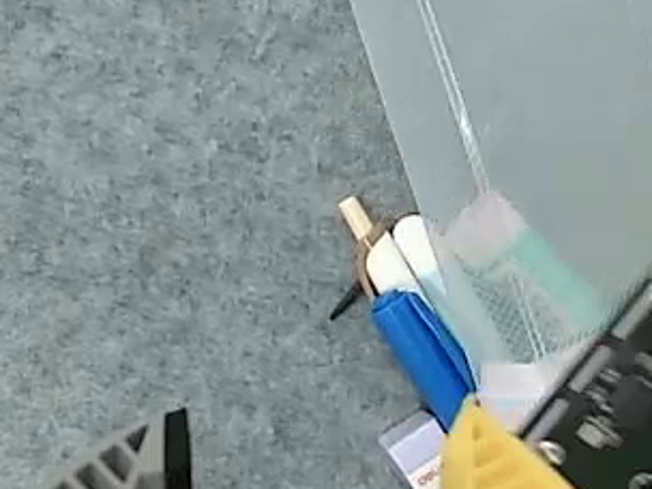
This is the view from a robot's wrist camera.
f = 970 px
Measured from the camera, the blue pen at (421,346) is 10.1in away.
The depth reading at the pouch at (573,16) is 10.9in.
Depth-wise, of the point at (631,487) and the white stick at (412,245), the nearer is the point at (631,487).
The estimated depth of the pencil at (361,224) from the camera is 10.6in.
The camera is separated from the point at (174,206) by 10.2in.
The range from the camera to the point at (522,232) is 10.8in.
